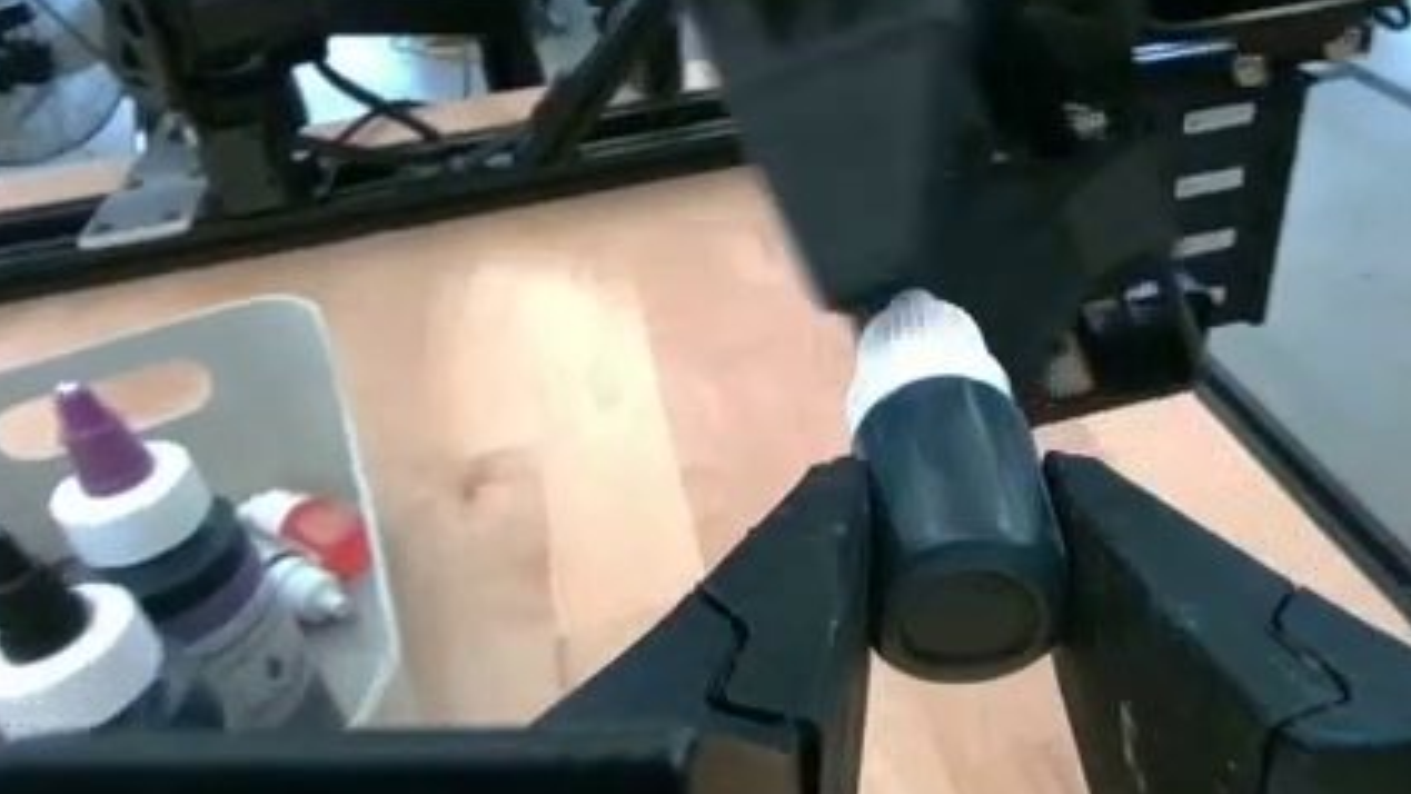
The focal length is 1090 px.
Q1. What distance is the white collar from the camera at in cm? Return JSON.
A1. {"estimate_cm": 11.1}

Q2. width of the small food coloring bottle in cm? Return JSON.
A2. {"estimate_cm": 1.6}

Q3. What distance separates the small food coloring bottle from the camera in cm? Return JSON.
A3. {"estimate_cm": 9.2}

